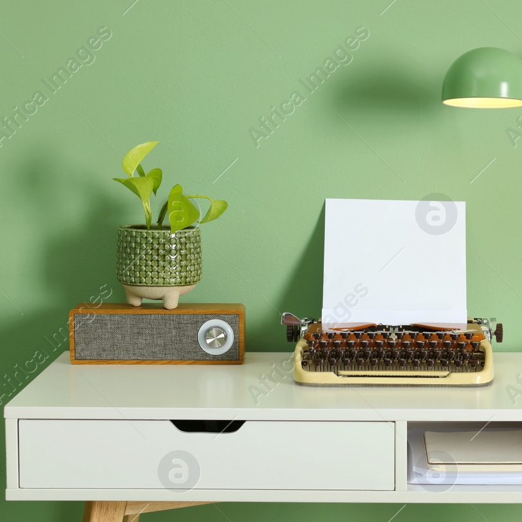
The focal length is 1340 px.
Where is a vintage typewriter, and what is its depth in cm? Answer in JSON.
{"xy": [393, 353], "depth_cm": 199.6}
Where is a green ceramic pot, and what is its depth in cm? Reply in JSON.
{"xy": [158, 262], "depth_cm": 211.8}
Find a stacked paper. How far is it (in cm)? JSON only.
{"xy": [454, 477], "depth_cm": 189.7}
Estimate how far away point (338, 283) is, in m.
2.207
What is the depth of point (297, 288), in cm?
229.2
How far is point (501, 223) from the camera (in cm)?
226.2
